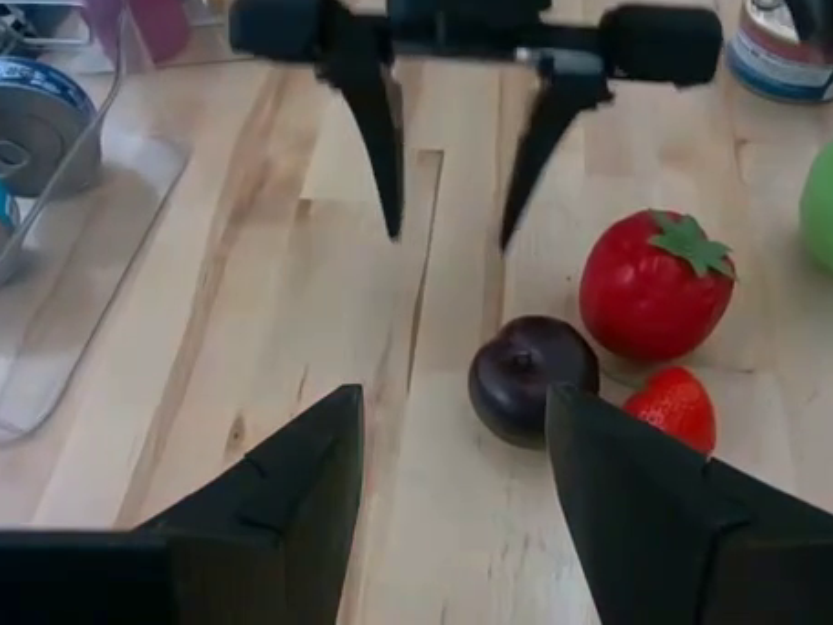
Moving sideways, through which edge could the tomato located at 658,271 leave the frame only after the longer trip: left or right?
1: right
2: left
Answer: 2
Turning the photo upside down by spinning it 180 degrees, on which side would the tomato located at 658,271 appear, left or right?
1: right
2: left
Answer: 2
